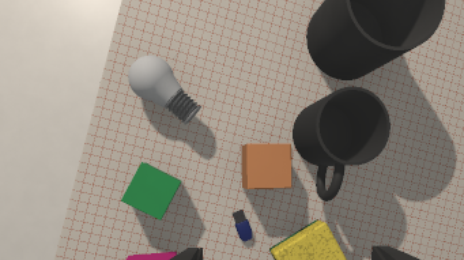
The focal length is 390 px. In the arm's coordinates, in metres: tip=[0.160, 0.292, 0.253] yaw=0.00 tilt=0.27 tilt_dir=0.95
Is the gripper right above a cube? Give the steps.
Cube: pixel (151, 191)
Going straight down, the gripper lands at: (229, 203)
Error right in the image ~ -0.078 m
Error up in the image ~ 0.017 m
Image right, in the arm's axes = (cos(yaw), sin(yaw)) = (cos(0.00), sin(0.00)) = (1.000, 0.000)
Image up, in the arm's axes = (-sin(yaw), cos(yaw)) = (0.000, 1.000)
Move = error right * image right + error up * image up = -0.078 * (1.000, 0.000) + 0.017 * (0.000, 1.000) = (-0.078, 0.017) m
New position = tip + move = (0.160, 0.292) + (-0.078, 0.017) = (0.082, 0.309) m
Distance to move = sqrt((-0.078)**2 + 0.017**2) = 0.080 m
Lined up (within 0.02 m)? 0.080 >= 0.02, so no
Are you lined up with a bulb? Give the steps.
Bulb: pixel (161, 87)
Going straight down, the gripper lands at: (229, 203)
Error right in the image ~ -0.068 m
Error up in the image ~ 0.115 m
Image right, in the arm's axes = (cos(yaw), sin(yaw)) = (cos(0.00), sin(0.00)) = (1.000, 0.000)
Image up, in the arm's axes = (-sin(yaw), cos(yaw)) = (0.000, 1.000)
Move = error right * image right + error up * image up = -0.068 * (1.000, 0.000) + 0.115 * (0.000, 1.000) = (-0.068, 0.115) m
New position = tip + move = (0.160, 0.292) + (-0.068, 0.115) = (0.092, 0.407) m
Distance to move = sqrt((-0.068)**2 + 0.115**2) = 0.134 m
Lined up (within 0.02 m)? 0.134 >= 0.02, so no
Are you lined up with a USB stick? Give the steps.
USB stick: pixel (242, 226)
Going straight down, the gripper lands at: (229, 203)
Error right in the image ~ 0.012 m
Error up in the image ~ -0.024 m
Image right, in the arm's axes = (cos(yaw), sin(yaw)) = (cos(0.00), sin(0.00)) = (1.000, 0.000)
Image up, in the arm's axes = (-sin(yaw), cos(yaw)) = (0.000, 1.000)
Move = error right * image right + error up * image up = 0.012 * (1.000, 0.000) + (-0.024) * (0.000, 1.000) = (0.012, -0.024) m
New position = tip + move = (0.160, 0.292) + (0.012, -0.024) = (0.172, 0.268) m
Distance to move = sqrt(0.012**2 + (-0.024)**2) = 0.027 m
Lined up (within 0.02 m)? 0.027 >= 0.02, so no
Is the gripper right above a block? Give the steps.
Block: pixel (267, 166)
Going straight down, the gripper lands at: (229, 203)
Error right in the image ~ 0.033 m
Error up in the image ~ 0.039 m
Image right, in the arm's axes = (cos(yaw), sin(yaw)) = (cos(0.00), sin(0.00)) = (1.000, 0.000)
Image up, in the arm's axes = (-sin(yaw), cos(yaw)) = (0.000, 1.000)
Move = error right * image right + error up * image up = 0.033 * (1.000, 0.000) + 0.039 * (0.000, 1.000) = (0.033, 0.039) m
New position = tip + move = (0.160, 0.292) + (0.033, 0.039) = (0.193, 0.331) m
Distance to move = sqrt(0.033**2 + 0.039**2) = 0.051 m
Lined up (within 0.02 m)? 0.051 >= 0.02, so no
